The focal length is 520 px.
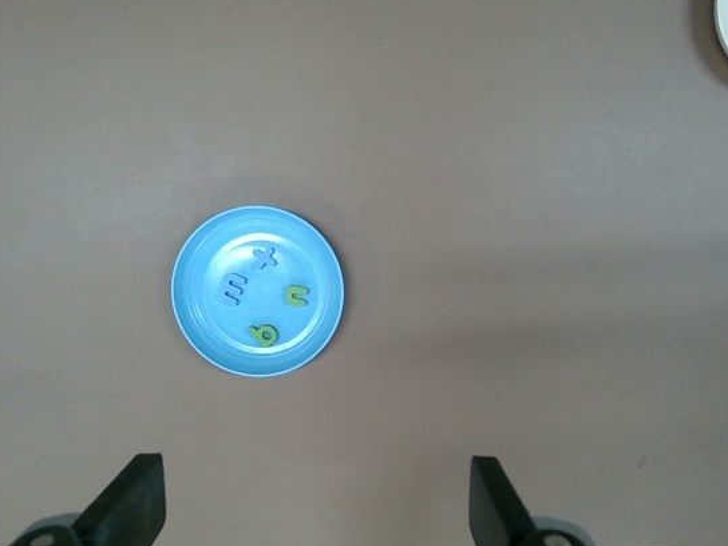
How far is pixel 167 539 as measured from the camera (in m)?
0.644

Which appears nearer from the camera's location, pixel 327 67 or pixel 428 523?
pixel 327 67

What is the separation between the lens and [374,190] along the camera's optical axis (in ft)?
2.016

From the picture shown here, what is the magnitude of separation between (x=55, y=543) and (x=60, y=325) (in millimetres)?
598

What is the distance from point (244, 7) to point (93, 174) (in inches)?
10.24

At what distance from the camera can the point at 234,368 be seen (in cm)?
60.7

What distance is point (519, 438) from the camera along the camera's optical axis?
64.8cm

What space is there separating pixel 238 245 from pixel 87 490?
369mm

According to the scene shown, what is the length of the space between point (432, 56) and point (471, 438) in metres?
0.460

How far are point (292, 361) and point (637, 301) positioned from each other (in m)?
0.425

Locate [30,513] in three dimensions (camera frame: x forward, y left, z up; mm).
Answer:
(633, 425, -306)

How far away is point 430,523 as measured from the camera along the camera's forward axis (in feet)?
2.149

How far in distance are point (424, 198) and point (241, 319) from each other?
26.0cm

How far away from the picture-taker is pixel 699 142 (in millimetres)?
624

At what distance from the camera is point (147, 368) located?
623 mm

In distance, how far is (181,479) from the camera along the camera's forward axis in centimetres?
63.7

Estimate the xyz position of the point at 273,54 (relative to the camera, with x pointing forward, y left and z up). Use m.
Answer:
(0.597, 0.104, 0.250)

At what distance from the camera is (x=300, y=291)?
61.4cm

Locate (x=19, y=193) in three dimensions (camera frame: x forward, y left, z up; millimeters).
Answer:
(599, 406, 94)

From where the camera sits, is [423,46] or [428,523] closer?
[423,46]
